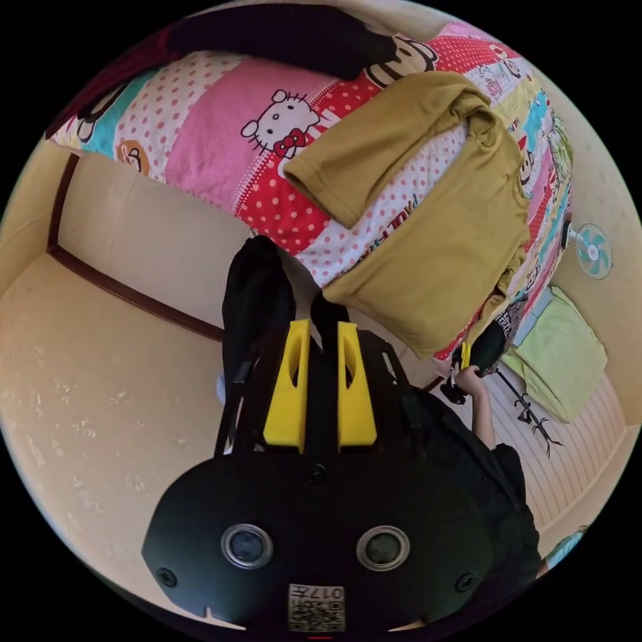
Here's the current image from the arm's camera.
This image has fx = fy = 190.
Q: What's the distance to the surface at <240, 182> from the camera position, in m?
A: Relative to the camera, the surface at <240, 182> sits at a depth of 0.157 meters.
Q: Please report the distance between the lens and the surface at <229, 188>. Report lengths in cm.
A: The z-distance from the camera to the surface at <229, 188> is 16.1 centimeters.
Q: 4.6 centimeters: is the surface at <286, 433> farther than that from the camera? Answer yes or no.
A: yes
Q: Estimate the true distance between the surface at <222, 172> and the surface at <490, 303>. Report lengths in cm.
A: The straight-line distance between the surface at <222, 172> and the surface at <490, 303> is 75.9 centimeters.
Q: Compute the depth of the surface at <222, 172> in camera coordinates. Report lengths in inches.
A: Seen from the camera, the surface at <222, 172> lies at a depth of 5.7 inches.
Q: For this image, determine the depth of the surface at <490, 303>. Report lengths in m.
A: The surface at <490, 303> lies at roughly 0.482 meters from the camera.
